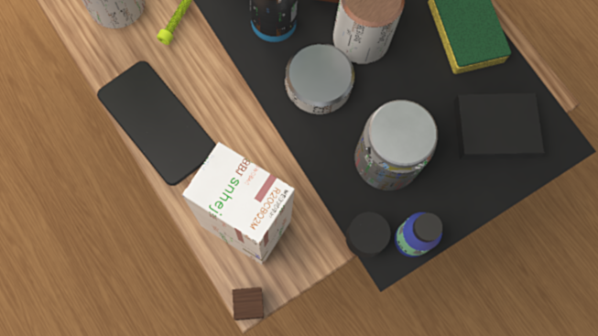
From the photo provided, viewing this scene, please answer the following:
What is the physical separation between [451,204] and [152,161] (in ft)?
1.206

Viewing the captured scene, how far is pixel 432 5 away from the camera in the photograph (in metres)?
0.853

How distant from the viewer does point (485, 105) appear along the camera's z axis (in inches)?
31.77

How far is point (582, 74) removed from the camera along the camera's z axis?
1682mm

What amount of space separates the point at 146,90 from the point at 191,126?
76mm

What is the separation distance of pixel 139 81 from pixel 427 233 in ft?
1.311

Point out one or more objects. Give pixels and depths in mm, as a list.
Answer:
- block (247,303): 728 mm
- jar (396,145): 699 mm
- bolt (174,21): 835 mm

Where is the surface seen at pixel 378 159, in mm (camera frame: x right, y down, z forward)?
(87, -9, 711)

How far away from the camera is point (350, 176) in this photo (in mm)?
802

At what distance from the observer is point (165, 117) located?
2.647 ft

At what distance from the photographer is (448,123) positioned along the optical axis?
82.5 cm

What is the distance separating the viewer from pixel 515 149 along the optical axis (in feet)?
2.602

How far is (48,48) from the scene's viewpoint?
64.85 inches

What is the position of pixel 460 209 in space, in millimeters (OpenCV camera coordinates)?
(197, 50, 796)
